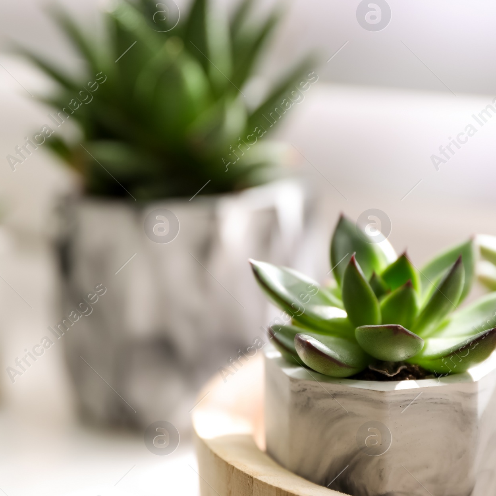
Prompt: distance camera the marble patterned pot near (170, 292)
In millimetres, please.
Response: 537 mm

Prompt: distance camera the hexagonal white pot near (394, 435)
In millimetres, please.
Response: 383 mm

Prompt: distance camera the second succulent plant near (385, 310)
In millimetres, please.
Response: 393 mm

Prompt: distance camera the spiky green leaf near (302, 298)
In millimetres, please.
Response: 408 mm

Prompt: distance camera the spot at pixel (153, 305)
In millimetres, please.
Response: 537 mm

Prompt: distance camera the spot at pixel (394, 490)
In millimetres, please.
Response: 387 mm

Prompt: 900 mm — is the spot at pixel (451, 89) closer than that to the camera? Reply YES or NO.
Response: YES

